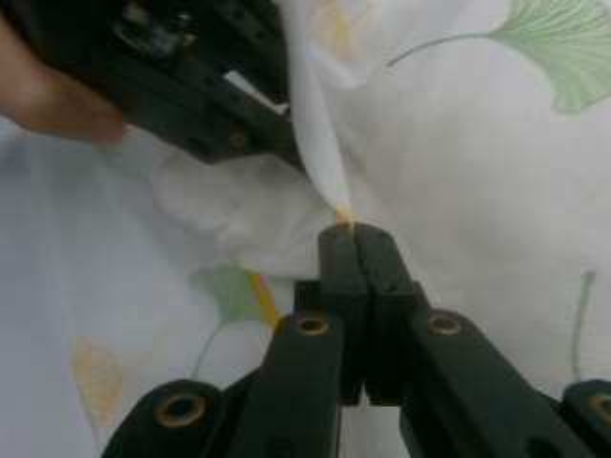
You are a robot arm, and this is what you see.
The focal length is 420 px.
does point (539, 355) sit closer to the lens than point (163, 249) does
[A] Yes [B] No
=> A
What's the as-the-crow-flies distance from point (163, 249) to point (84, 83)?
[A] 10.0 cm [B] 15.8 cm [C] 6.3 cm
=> A
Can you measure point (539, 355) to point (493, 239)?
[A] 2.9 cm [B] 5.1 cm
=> B
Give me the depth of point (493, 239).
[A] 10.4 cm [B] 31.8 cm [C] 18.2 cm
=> C
